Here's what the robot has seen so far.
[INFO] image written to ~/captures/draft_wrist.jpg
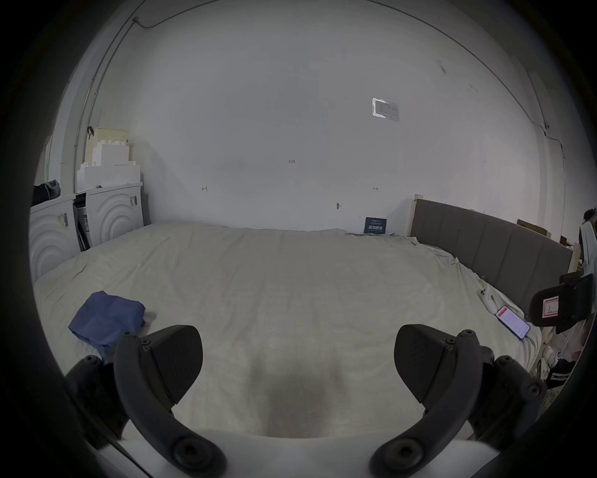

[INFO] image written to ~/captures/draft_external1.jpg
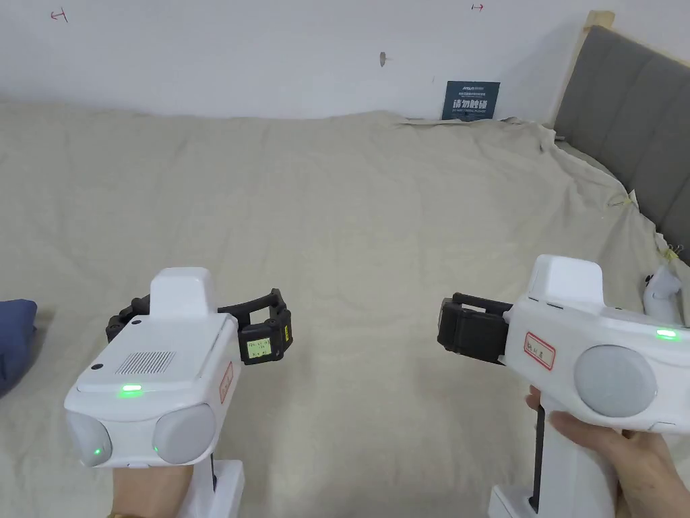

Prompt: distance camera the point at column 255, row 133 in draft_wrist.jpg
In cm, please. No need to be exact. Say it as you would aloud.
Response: One hundred four centimetres.

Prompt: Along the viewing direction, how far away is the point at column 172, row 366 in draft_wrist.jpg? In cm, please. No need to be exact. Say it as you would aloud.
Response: Five centimetres.

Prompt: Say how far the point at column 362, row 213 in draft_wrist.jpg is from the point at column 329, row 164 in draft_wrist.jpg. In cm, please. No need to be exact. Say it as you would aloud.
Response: Forty-two centimetres.

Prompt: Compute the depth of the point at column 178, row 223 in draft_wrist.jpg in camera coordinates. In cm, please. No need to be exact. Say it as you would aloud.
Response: One hundred ten centimetres.

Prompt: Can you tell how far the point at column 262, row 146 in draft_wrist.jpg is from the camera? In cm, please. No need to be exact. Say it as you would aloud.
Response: One hundred seven centimetres.

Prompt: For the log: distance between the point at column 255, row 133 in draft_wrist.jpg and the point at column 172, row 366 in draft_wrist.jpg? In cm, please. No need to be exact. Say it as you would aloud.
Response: One hundred twenty-eight centimetres.

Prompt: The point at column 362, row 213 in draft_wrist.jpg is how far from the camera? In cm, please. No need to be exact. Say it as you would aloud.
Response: One hundred twenty-one centimetres.

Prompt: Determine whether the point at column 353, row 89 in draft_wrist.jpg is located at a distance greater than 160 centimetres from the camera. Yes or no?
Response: No.

